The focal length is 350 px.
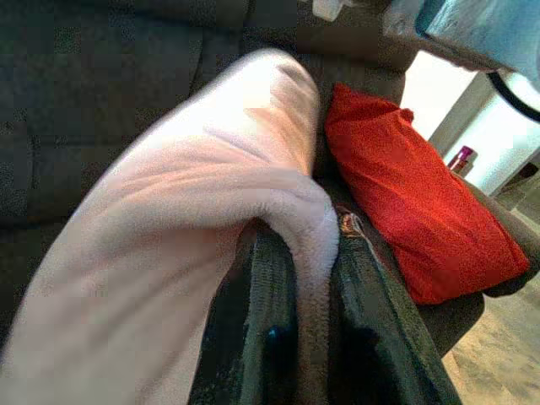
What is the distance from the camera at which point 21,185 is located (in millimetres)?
487

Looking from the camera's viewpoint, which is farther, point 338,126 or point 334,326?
point 338,126

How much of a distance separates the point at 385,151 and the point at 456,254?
292mm

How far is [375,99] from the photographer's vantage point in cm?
87.9

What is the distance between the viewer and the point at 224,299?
0.204 feet

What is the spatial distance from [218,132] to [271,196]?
7.1cm

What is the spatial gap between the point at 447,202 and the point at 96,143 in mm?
739

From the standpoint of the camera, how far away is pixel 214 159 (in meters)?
0.11

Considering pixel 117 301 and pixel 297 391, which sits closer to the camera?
pixel 297 391

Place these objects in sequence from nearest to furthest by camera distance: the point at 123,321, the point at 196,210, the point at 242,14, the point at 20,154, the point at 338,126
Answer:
the point at 196,210 → the point at 123,321 → the point at 20,154 → the point at 242,14 → the point at 338,126

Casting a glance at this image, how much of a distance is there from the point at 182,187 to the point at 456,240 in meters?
0.78

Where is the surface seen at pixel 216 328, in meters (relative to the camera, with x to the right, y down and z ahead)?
(-0.010, 0.022, 0.060)

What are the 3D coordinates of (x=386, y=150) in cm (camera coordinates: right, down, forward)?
(28.2, -13.7, 85.5)

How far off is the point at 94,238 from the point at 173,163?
3.4cm

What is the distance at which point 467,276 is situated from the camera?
73.5 cm

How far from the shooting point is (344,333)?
6.0 centimetres

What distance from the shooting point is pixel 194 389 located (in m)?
0.06

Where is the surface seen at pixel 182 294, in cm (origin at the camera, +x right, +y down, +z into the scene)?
(-2.7, 2.7, 10.2)

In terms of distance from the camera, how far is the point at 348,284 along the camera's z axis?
0.203 feet

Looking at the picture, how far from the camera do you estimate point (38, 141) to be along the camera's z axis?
1.584 feet

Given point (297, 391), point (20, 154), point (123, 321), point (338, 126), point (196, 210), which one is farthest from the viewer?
point (338, 126)

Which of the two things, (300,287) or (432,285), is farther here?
(432,285)
